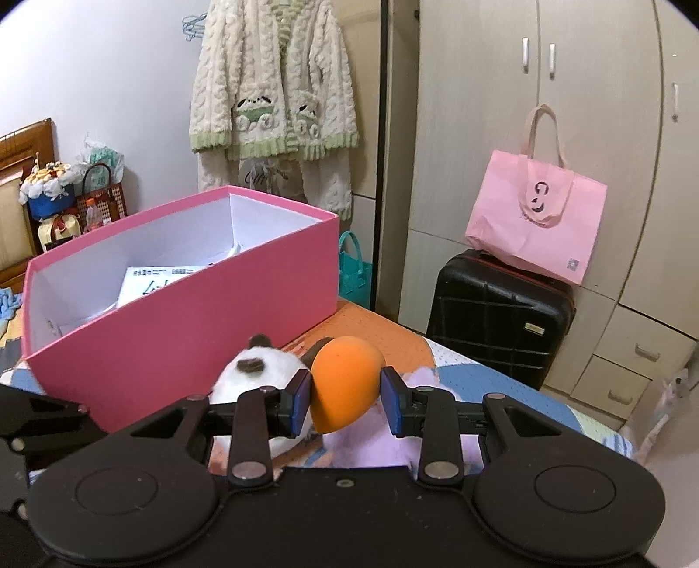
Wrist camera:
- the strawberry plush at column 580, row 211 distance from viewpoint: no strawberry plush visible
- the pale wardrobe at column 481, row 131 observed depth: 74.3 centimeters
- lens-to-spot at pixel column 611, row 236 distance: 62.6 centimeters
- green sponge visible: false
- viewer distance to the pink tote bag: 64.9 centimeters
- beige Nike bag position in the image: can't see any beige Nike bag
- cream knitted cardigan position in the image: column 271, row 88
